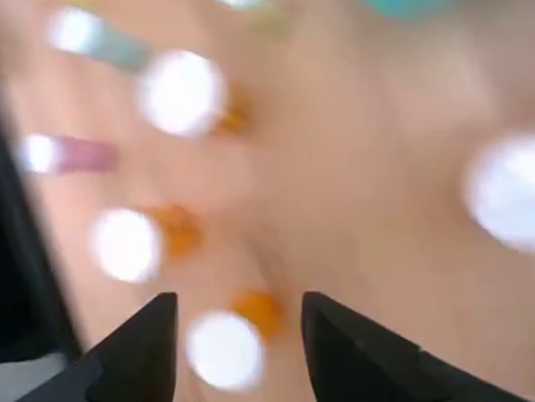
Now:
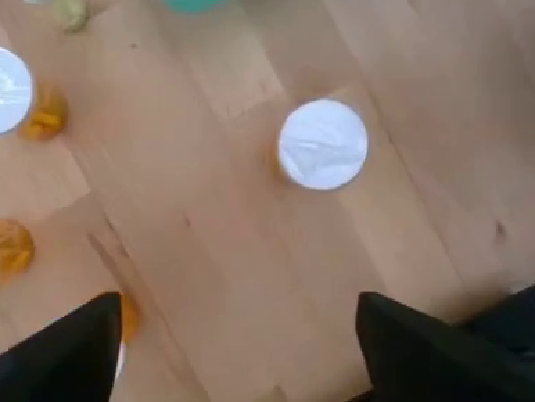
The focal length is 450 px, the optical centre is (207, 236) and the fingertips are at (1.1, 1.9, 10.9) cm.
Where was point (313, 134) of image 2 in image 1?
[514, 174]
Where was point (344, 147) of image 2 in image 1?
out of view
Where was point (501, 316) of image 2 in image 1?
out of view
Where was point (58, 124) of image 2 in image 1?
[242, 123]
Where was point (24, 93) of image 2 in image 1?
[199, 98]
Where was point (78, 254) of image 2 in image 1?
[233, 250]
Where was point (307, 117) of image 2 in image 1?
[510, 154]
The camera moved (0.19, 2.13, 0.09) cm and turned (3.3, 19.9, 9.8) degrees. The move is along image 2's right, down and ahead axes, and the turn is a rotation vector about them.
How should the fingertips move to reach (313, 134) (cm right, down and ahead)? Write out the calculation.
Same point in image 1: (514, 174)
Lens distortion: small
With the camera's turn undone = (514, 174) rotated by (-3.3, -19.9, -9.8) degrees = (312, 176)
Parallax in y = 176 - 134 = 42 px
Pixels from centre = 176 - 236 = -60 px
Depth = (focal length * move down - pixels from centre * move ahead) / parallax = (450 * 2.13 - (-60) * 0.09) / 42 = (958.5 - (-5.4)) / 42 = 963.9 / 42 = 22.9 cm
Right of the camera = (x - centre x) * depth / focal length = (313 - 207) * 22.9 / 450 = 5.4 cm
Down from the camera = (y - centre y) * depth / focal length = (134 - 236) * 22.9 / 450 = -5.2 cm
Offset = (right, down, depth) - fingertips = (5.4, -5.2, 22.9) - (1.1, 1.9, 10.9) = (4.3, -7.1, 12.0) cm
Between the fingers? no
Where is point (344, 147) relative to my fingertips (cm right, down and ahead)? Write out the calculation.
Same point in image 1: out of view, so can't triangulate
Depth by eye ≈ 22.5 cm
Right of the camera = (x - centre x) * depth / focal length = (344 - 207) * 22.5 / 450 = 6.8 cm
Down from the camera = (y - centre y) * depth / focal length = (147 - 236) * 22.5 / 450 = -4.5 cm
Offset = (right, down, depth) - fingertips = (6.8, -4.5, 22.5) - (1.1, 1.9, 10.9) = (5.7, -6.4, 11.6) cm
Between the fingers? no
